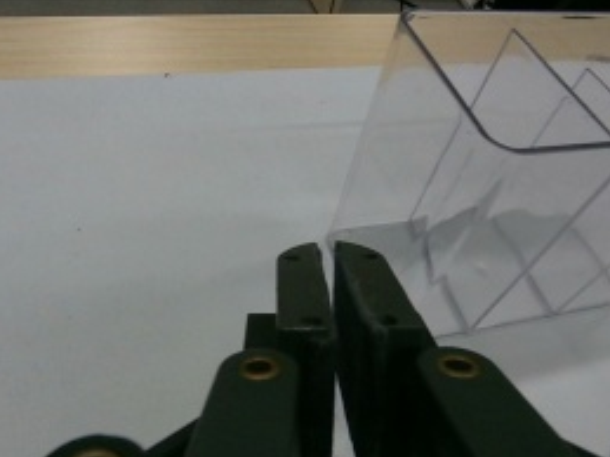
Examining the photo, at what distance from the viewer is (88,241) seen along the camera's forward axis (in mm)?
199

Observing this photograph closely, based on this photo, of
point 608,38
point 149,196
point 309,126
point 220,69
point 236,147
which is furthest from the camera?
point 220,69

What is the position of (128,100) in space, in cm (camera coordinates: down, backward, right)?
(-6.5, -26.0, -9.0)

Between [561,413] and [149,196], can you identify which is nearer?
[561,413]

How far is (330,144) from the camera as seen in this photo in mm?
264

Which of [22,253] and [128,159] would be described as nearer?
[22,253]

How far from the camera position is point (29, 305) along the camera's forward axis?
0.18m

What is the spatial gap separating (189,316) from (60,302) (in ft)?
0.15

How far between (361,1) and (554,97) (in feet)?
5.92

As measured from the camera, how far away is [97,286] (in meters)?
0.19

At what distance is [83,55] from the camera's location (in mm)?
310

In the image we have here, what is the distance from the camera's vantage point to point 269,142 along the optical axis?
0.846 feet

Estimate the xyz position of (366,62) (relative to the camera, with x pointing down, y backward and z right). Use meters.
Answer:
(-0.115, -0.360, 0.042)

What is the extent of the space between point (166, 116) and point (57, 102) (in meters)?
0.05

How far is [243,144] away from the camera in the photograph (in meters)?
0.25

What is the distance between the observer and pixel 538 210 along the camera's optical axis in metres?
0.16

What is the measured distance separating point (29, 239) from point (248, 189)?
0.305 feet

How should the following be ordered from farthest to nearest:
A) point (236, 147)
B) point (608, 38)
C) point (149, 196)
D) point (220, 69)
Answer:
point (220, 69), point (236, 147), point (149, 196), point (608, 38)

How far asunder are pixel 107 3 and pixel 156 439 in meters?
1.68

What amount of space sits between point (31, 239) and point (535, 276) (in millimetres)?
191

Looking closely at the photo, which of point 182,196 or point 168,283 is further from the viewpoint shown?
point 182,196

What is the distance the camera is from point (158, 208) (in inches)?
8.55

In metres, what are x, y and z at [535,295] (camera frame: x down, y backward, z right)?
(0.026, -0.200, 0.089)
